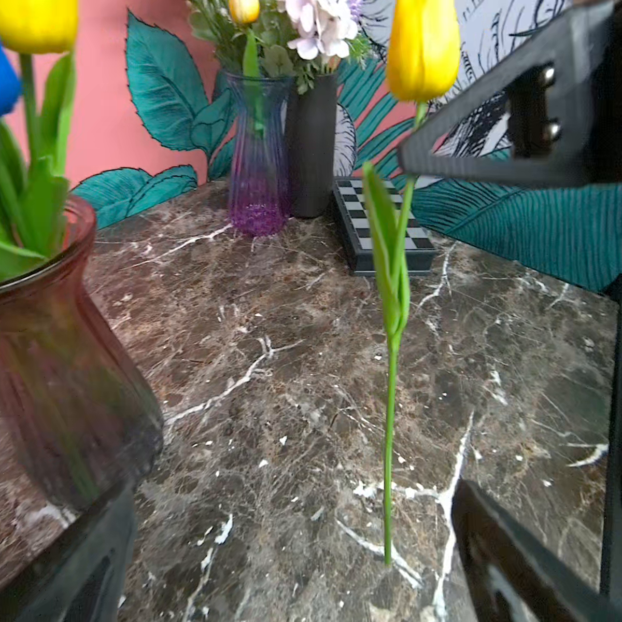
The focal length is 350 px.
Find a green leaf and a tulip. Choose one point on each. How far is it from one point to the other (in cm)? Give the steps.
Green leaf: at (163, 74), depth ≈ 60.3 cm
Tulip: at (422, 63), depth ≈ 15.3 cm
Gap in the image plane ≈ 38.8 cm
Depth gap = 60.3 - 15.3 = 45.0 cm
Total distance = sqrt(gap in the image plane^2 + depth gap^2) = sqrt(38.8^2 + 45.0^2) = 59.4 cm
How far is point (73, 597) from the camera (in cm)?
7.1
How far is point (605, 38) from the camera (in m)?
0.129
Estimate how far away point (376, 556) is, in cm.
27.1
